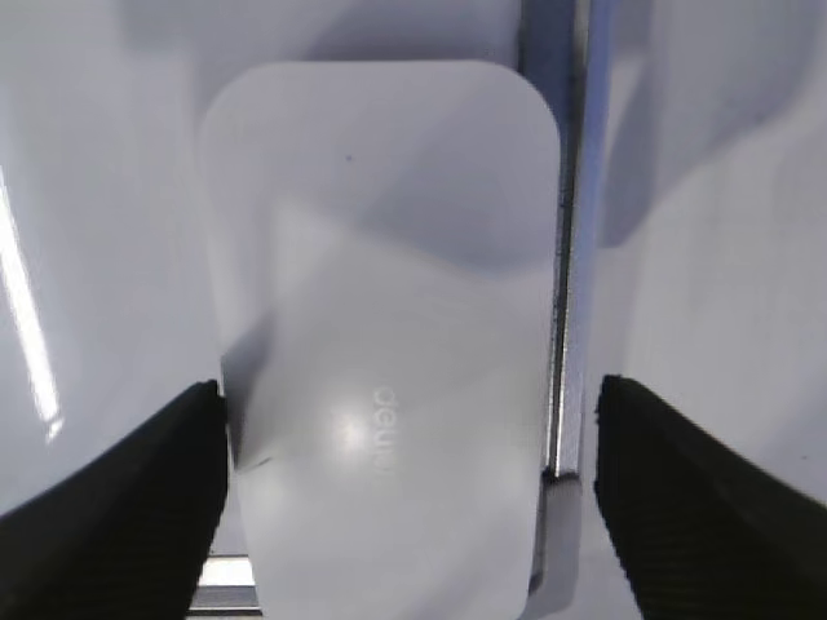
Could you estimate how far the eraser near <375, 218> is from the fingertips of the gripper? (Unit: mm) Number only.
39
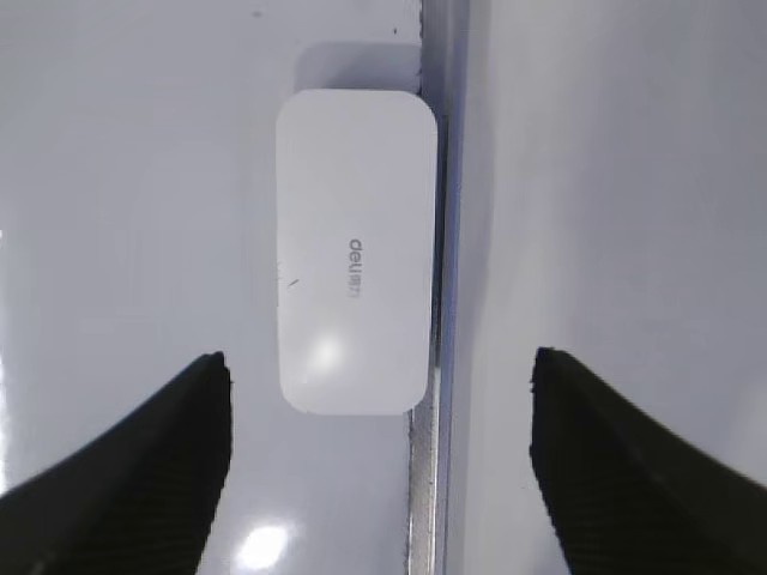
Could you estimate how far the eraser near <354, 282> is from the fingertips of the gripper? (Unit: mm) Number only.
123
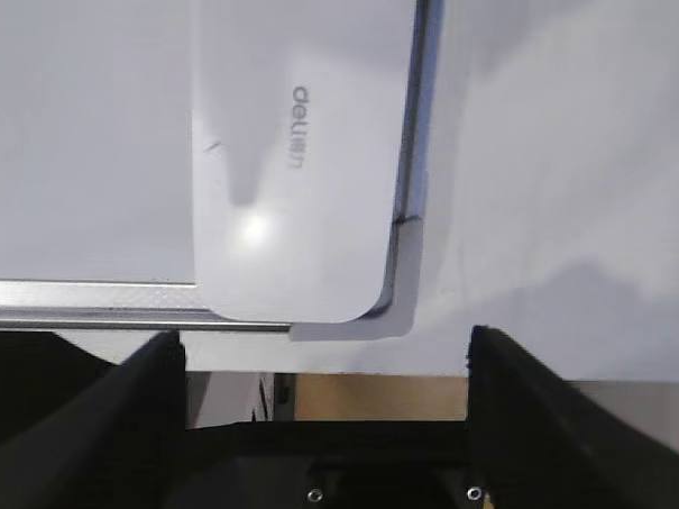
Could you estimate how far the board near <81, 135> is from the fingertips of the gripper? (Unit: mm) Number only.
128
